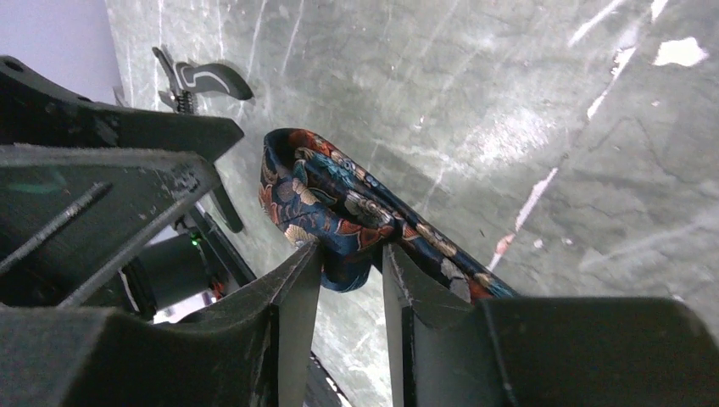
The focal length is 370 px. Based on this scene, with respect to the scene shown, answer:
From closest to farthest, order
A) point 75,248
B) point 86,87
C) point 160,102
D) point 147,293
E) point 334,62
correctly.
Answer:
1. point 75,248
2. point 334,62
3. point 147,293
4. point 160,102
5. point 86,87

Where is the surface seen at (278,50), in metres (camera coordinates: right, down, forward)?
(-0.046, -0.079, 0.190)

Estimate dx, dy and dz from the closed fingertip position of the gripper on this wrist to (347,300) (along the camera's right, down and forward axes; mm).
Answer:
(-5, 39, 67)

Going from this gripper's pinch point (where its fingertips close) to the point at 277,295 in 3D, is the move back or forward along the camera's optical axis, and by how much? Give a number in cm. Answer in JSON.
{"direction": "back", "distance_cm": 6.3}

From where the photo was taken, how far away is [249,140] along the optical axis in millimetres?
247

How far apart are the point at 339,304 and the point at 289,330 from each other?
14.6cm

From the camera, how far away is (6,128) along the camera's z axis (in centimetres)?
17.0

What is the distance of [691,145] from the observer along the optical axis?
0.083 metres

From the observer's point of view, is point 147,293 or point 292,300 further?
point 147,293

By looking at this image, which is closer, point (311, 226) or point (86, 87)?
point (311, 226)

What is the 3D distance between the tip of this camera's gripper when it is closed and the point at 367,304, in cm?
6.4

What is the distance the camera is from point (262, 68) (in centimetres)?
20.7

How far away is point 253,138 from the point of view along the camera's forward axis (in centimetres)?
24.2

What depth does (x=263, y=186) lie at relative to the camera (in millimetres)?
164

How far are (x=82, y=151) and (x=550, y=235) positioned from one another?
15.8cm

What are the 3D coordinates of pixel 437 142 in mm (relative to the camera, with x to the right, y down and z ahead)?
(26, -22, 134)

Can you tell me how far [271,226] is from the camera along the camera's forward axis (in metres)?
0.262

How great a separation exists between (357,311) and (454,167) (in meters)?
0.115

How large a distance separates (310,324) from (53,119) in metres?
0.170

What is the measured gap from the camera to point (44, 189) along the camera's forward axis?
125 millimetres

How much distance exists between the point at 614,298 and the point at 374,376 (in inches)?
8.21

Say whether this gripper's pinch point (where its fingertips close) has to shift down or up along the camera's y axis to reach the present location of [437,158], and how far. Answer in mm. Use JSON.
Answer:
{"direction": "up", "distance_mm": 35}

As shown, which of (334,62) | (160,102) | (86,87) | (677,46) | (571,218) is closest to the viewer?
(677,46)

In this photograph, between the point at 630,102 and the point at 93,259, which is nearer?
the point at 630,102

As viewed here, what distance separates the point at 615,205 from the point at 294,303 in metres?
0.088

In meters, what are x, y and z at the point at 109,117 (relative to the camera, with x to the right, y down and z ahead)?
(-0.129, -0.042, 0.183)

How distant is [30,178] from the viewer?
12.4cm
